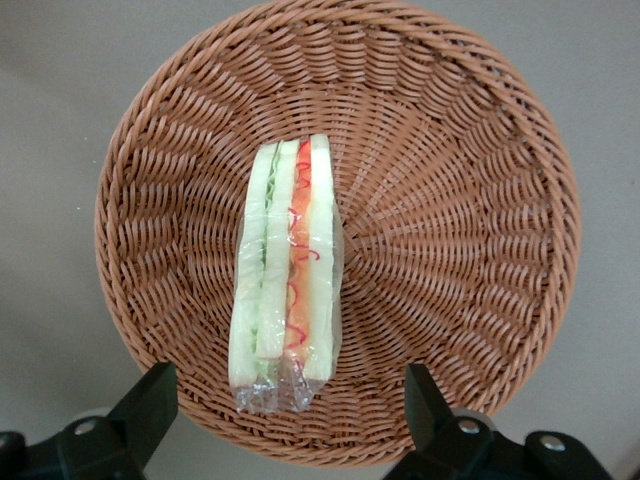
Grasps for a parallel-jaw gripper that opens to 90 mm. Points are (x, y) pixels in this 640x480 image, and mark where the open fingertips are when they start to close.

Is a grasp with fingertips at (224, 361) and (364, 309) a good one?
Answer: Yes

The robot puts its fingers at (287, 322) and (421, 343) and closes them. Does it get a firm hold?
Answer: No

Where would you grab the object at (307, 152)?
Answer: [[221, 290], [353, 312]]

